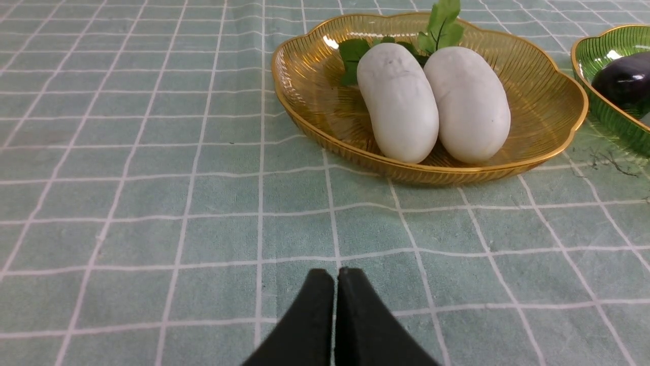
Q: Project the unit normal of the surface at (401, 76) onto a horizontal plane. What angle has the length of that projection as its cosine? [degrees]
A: 76
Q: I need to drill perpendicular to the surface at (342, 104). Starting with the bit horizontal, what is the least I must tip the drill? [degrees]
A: 88
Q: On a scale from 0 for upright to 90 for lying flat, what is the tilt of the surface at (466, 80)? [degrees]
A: 73
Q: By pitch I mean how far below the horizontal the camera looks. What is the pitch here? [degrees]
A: 41
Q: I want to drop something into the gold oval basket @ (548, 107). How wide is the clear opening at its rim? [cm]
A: 22.7
